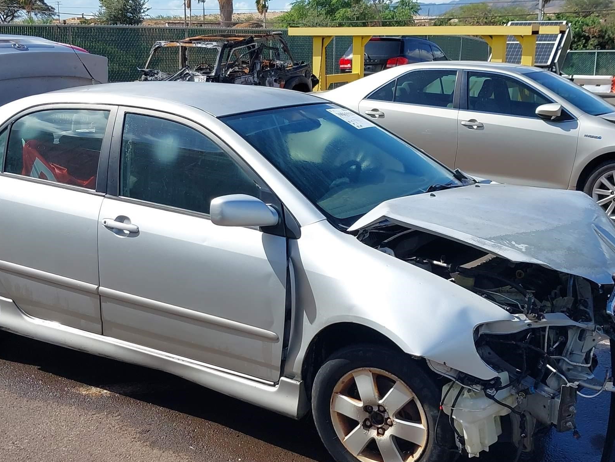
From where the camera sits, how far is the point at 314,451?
13.1ft

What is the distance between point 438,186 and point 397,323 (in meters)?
1.33

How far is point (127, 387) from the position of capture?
4675mm

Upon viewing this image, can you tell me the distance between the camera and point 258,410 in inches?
174

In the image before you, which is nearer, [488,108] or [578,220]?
[578,220]

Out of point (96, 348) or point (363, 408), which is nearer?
point (363, 408)

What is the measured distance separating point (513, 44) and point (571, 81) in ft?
48.4

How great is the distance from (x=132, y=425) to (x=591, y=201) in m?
2.64

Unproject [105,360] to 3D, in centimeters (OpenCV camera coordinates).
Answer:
(-124, 79, 504)

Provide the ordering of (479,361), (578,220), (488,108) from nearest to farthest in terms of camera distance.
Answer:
1. (479,361)
2. (578,220)
3. (488,108)

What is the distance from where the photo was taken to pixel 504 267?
3.79 m

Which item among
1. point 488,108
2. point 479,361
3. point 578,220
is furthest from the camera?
point 488,108

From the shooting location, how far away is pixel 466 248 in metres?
3.82

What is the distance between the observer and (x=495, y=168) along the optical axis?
8.64 meters

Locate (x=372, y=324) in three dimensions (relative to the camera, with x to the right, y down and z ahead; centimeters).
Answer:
(26, 38, 336)

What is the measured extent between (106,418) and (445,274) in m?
1.95

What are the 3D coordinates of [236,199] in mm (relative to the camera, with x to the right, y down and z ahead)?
(-310, -137, 3590)

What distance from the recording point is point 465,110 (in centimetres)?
877

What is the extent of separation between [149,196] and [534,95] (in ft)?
18.1

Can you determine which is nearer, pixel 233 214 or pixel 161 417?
pixel 233 214

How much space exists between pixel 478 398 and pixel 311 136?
5.56ft

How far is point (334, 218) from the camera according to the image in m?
3.75

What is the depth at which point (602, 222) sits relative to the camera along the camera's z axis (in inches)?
156
